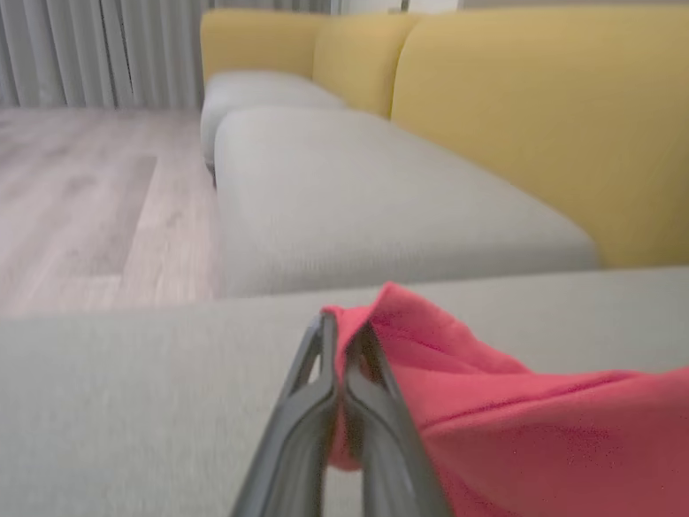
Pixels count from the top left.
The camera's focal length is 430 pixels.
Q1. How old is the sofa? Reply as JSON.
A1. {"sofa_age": null, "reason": "can't tell from the photo"}

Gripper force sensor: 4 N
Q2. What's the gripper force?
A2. 4 N

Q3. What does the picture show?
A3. A gripper pinches a red cloth over a grey seat, with more grey seats with yellow backrests, a wood-look floor and grey curtains behind.

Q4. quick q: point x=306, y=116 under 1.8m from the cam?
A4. Yes

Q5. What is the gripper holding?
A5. A red cloth

